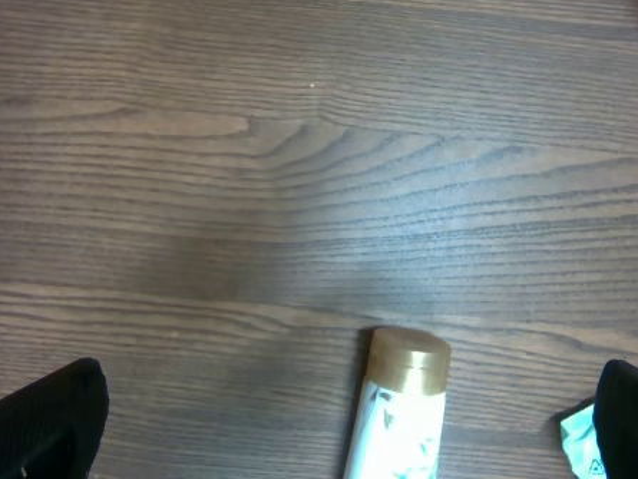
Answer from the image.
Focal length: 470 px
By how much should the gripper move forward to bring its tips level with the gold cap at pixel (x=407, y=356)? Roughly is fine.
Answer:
13 cm
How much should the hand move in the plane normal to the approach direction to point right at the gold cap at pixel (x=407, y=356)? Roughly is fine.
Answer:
Right by 4 cm / down by 11 cm
